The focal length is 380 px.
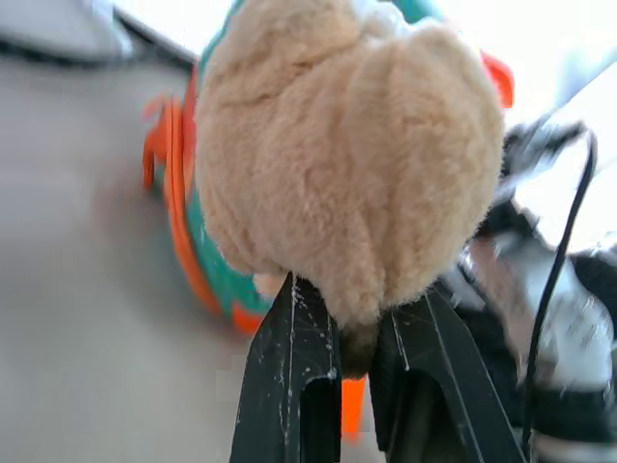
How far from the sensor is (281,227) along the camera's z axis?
6.7 centimetres

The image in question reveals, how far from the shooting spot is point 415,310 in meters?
0.063

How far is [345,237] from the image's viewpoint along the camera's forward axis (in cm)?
6.1

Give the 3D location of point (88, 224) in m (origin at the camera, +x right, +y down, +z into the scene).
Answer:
(-0.144, -0.006, 0.247)

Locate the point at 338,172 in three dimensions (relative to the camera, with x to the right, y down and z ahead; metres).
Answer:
(0.005, -0.010, 0.060)

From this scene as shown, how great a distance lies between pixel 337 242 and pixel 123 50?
49.1 cm

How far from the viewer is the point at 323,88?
0.063m

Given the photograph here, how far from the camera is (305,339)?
6.1 cm

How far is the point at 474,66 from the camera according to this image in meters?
0.061

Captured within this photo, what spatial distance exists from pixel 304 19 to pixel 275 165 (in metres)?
0.026

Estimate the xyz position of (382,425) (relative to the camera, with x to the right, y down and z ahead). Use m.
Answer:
(0.013, 0.034, 0.067)

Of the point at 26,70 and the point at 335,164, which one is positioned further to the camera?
the point at 26,70

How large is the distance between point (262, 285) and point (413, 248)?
1.60 inches

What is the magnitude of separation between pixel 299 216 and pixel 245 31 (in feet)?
0.121

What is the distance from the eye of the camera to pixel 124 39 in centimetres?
46.6

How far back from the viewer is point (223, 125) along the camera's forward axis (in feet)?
0.245

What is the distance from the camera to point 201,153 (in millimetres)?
81

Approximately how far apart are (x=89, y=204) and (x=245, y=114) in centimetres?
23.3

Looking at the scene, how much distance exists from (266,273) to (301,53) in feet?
0.145

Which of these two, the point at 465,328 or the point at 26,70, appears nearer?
the point at 465,328

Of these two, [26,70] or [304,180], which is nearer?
[304,180]
